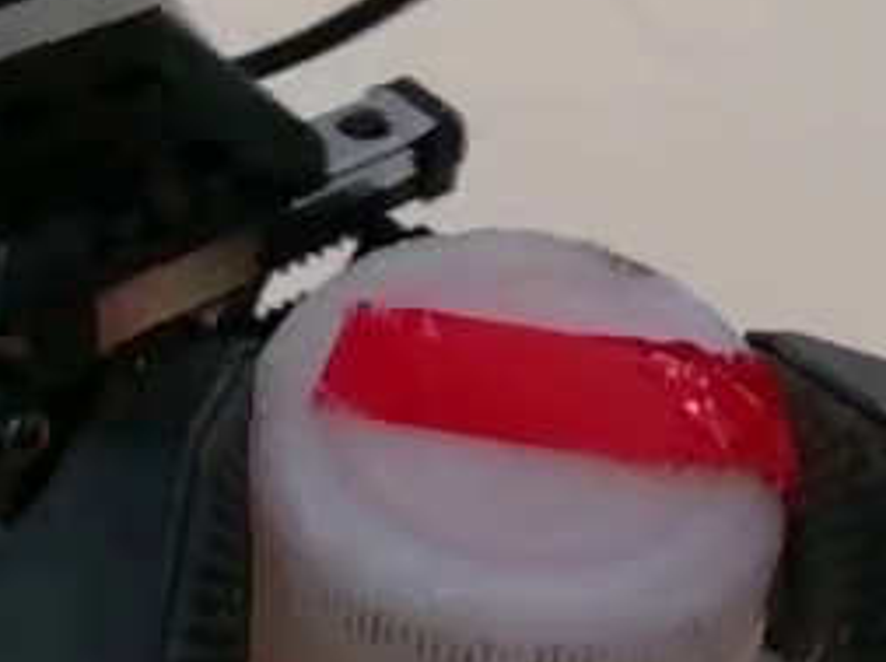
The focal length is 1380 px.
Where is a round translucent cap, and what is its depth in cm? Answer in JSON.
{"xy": [506, 635], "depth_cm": 7.9}
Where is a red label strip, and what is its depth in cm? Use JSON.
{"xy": [590, 394], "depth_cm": 8.8}
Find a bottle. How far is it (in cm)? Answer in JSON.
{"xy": [520, 453], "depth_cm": 8.6}
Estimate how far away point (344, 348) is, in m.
0.09
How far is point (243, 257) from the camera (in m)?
0.14
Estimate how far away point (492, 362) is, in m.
0.09
